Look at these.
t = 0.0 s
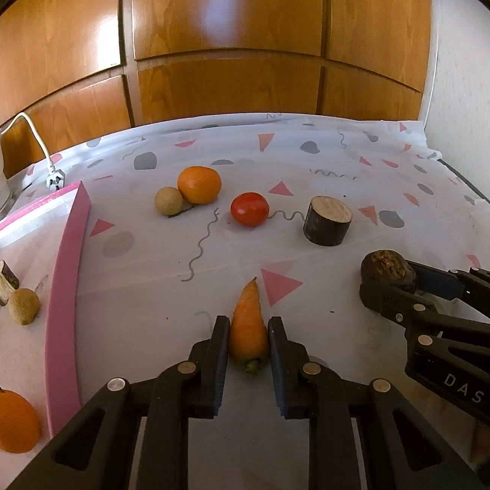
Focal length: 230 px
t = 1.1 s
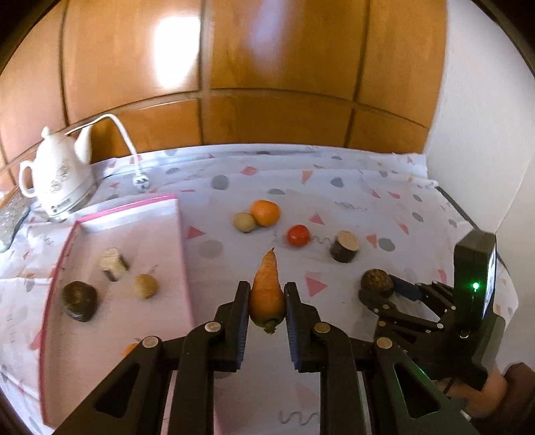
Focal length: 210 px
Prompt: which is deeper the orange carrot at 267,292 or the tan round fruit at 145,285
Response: tan round fruit

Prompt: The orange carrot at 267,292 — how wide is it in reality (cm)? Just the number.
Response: 1.7

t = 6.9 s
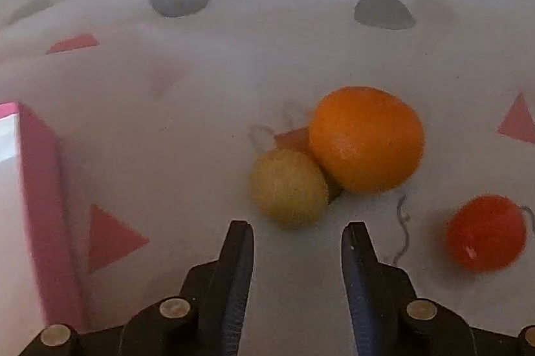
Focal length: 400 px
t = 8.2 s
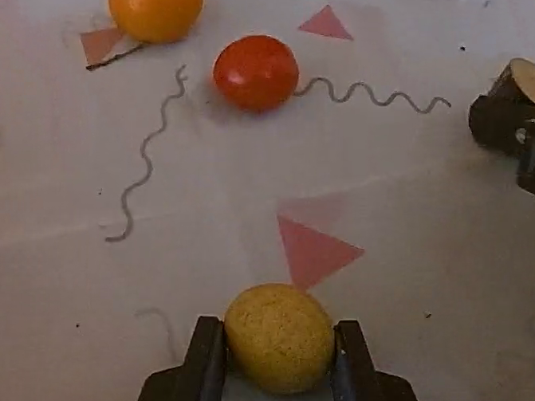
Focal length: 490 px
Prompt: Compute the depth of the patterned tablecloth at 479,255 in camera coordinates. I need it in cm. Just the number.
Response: 14.7

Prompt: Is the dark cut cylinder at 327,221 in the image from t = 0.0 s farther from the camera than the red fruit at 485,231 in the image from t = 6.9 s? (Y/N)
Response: Y.

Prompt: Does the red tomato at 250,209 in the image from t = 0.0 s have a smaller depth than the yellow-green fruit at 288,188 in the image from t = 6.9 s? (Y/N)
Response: N.

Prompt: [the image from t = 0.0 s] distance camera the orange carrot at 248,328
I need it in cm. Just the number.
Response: 10.9

